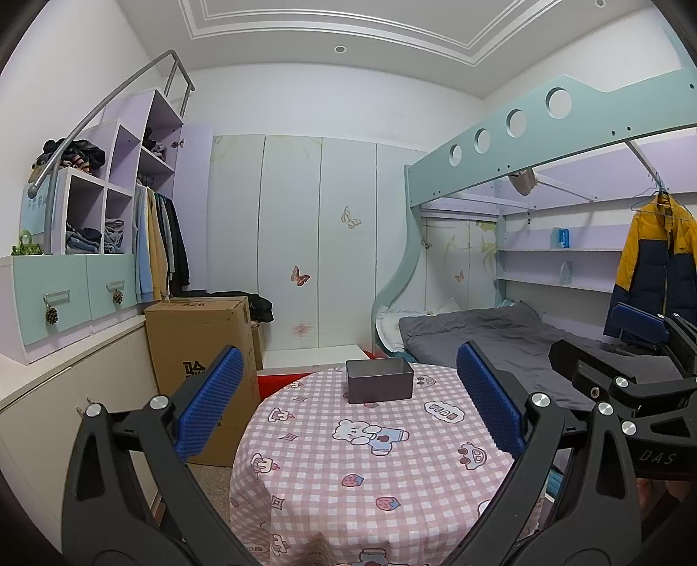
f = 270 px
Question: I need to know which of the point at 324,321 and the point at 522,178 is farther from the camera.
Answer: the point at 324,321

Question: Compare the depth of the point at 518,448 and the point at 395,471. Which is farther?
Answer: the point at 395,471

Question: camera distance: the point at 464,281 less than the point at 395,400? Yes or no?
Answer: no

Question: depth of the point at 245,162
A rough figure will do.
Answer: roughly 1602 mm

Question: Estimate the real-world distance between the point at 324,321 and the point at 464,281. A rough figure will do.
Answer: roughly 1121 mm

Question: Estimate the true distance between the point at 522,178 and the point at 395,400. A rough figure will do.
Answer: roughly 999 mm

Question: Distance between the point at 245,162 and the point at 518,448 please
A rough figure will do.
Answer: roughly 1878 mm

